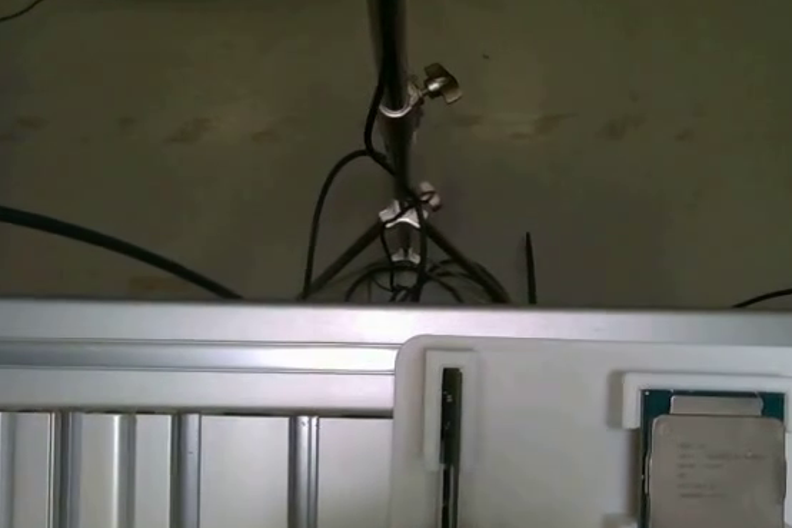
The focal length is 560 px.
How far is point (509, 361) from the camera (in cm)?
18.4
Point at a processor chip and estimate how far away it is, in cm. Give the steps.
Location: (714, 445)
Endpoints: (642, 474), (784, 478)
Span in the image = √((784 − 642)² + (478 − 474)²) = 142 px
True span ≈ 4.3 cm
Depth = focal length × true span ÷ span in the image = 560 × 4.3 ÷ 142 = 17.0 cm
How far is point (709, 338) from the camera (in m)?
0.190
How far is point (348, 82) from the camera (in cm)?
105.9
